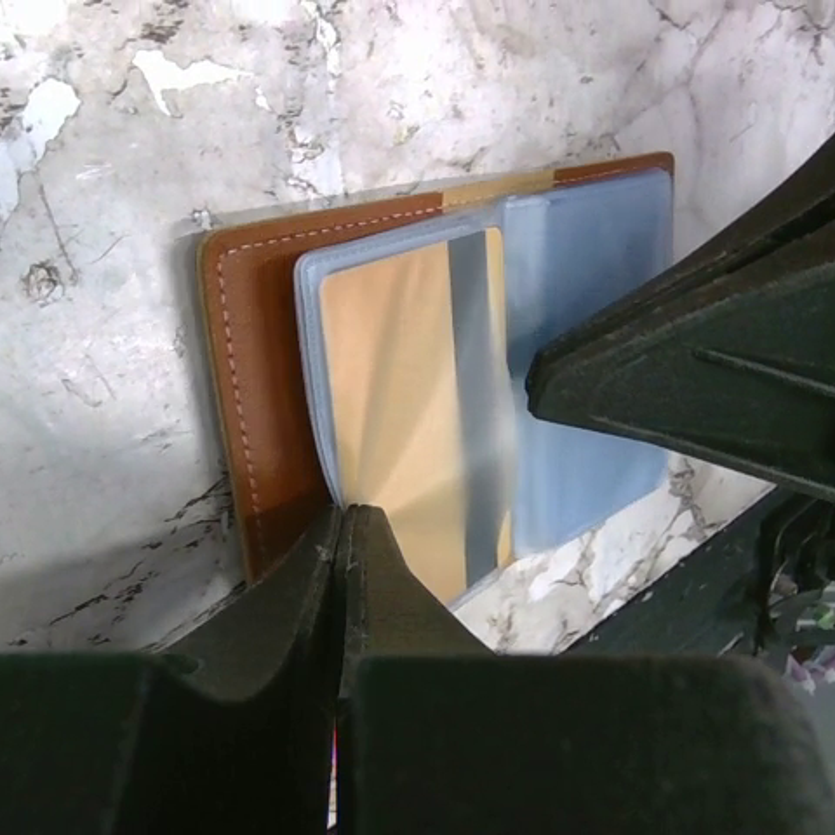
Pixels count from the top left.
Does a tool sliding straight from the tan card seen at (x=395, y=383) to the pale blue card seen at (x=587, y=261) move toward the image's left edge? No
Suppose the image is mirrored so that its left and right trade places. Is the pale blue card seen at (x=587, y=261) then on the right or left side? Left
